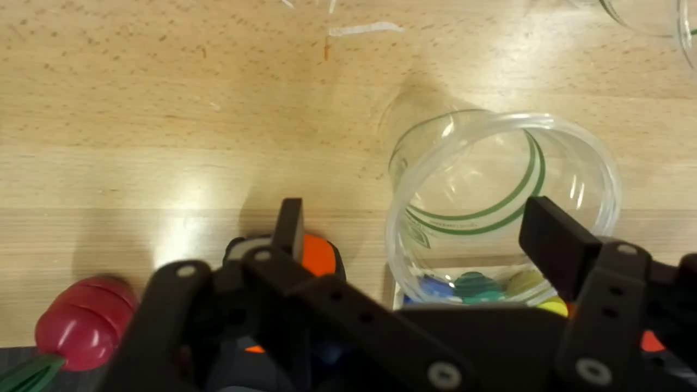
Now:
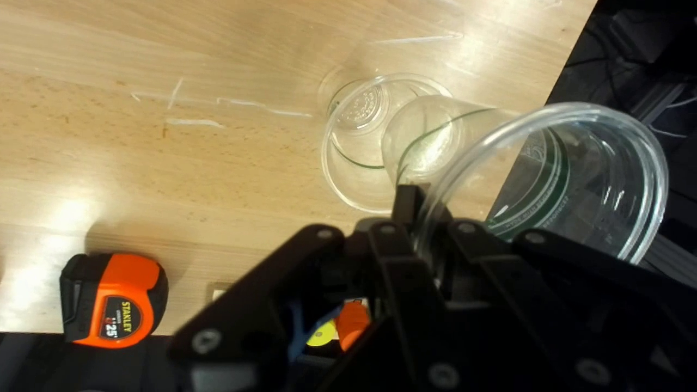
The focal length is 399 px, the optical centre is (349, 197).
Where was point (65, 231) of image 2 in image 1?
[216, 210]
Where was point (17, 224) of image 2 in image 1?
[160, 207]
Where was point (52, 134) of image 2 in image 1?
[187, 77]
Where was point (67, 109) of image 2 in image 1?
[202, 37]
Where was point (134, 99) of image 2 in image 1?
[284, 6]
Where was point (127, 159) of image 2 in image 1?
[280, 100]
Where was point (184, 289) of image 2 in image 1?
[358, 273]
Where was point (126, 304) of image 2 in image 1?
hidden
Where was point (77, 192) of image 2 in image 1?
[223, 156]
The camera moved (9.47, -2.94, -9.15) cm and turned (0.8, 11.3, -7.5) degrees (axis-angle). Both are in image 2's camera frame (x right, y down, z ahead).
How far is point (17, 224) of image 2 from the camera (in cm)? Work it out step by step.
Match in image 1: (160, 207)
Lens distortion: small
Corrected for the turn = (160, 207) rotated by (-0.8, -11.3, 7.5) degrees = (52, 181)
Parallax in y = 181 - 224 = -43 px
Pixels from centre = 181 - 197 = -16 px
Depth = (focal length × move down - pixels from centre × move ahead) / parallax = (399 × (-2.94) - (-16) × (-9.15)) / (-43) = (-1173.06 - 146.4) / (-43) = -1319.46 / (-43) = 30.7 cm
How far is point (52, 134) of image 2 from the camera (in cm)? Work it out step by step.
Match in image 1: (187, 77)
Lens distortion: small
Corrected for the turn = (187, 77) rotated by (-0.8, -11.3, 7.5) degrees = (107, 43)
Parallax in y = 43 - 134 = -91 px
Pixels from centre = 43 - 197 = -154 px
Depth = (focal length × move down - pixels from centre × move ahead) / parallax = (399 × (-2.94) - (-154) × (-9.15)) / (-91) = (-1173.06 - 1409.1) / (-91) = -2582.16 / (-91) = 28.4 cm
